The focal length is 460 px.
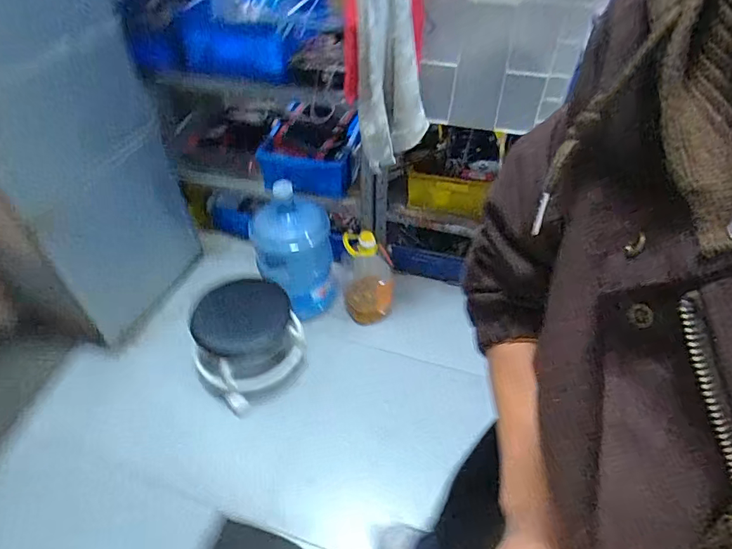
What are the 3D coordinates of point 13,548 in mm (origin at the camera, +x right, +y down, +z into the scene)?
(-781, 608, 1019)

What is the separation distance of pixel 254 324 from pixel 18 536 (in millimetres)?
706

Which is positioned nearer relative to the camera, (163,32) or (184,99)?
(163,32)

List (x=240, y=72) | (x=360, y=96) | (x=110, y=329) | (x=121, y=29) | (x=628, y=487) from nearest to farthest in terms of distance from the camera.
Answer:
(x=628, y=487) → (x=360, y=96) → (x=121, y=29) → (x=240, y=72) → (x=110, y=329)

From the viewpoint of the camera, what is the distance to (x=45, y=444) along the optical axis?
1.220 m

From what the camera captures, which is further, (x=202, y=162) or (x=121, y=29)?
(x=202, y=162)

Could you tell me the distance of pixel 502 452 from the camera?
350 millimetres

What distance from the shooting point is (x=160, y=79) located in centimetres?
131.6

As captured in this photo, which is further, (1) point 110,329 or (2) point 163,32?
(1) point 110,329

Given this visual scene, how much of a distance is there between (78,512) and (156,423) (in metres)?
0.264

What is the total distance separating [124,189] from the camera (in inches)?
60.22

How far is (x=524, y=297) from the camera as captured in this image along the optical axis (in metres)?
0.345

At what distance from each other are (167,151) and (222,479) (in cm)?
104.6

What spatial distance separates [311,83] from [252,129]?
1.135ft

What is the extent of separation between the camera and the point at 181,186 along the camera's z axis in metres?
1.644

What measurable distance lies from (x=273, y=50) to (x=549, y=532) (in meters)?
1.276

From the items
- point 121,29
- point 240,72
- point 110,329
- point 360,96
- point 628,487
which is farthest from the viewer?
point 110,329

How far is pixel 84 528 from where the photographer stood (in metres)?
1.068

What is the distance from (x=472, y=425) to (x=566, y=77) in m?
0.908

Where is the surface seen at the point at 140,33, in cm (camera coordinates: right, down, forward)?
(-57.0, -61.0, 116.2)

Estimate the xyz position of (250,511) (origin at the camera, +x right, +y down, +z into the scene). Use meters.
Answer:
(-0.290, 0.595, 1.152)

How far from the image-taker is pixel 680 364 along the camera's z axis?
0.189 m

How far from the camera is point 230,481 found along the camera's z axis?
3.945ft
